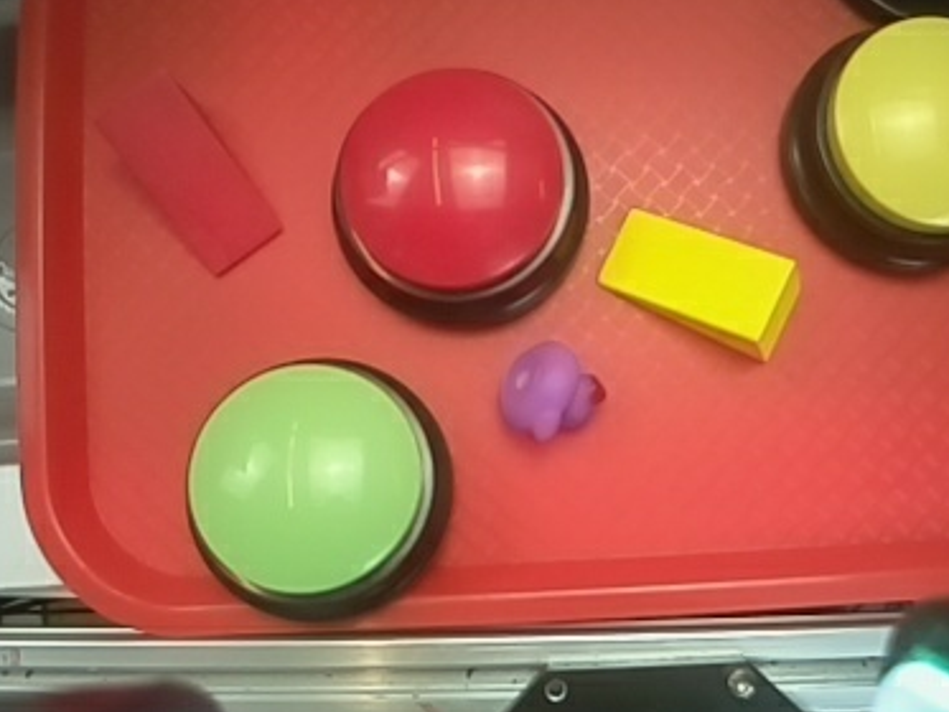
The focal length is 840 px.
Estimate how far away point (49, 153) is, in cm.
28.3
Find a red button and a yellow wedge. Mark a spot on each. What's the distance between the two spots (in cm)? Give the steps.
Red button: at (461, 186), depth ~ 25.7 cm
Yellow wedge: at (695, 283), depth ~ 28.1 cm
Offset across the image ~ 7.9 cm
Depth offset = 28.1 - 25.7 = 2.4 cm
Straight-line distance = sqrt(offset across the image**2 + depth offset**2) = sqrt(7.9**2 + 2.4**2) = 8.3 cm
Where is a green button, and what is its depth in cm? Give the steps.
Position in the image: (306, 481)
Edge pixels: (187, 490), (446, 490)
Size in the image = 446 - 187 = 259 px
Physical size ~ 7.8 cm
Depth = focal length * physical size / size in the image = 840 * 7.8 / 259 = 25.3 cm
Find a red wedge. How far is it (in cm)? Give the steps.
Position in the image: (189, 176)
Edge pixels: (130, 93), (245, 255)
Size in the image = sqrt((245 - 130)**2 + (255 - 93)**2) = 199 px
Physical size ~ 7.2 cm
Depth = focal length * physical size / size in the image = 840 * 7.2 / 199 = 30.4 cm
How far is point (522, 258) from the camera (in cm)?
26.6
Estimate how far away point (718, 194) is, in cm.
29.8
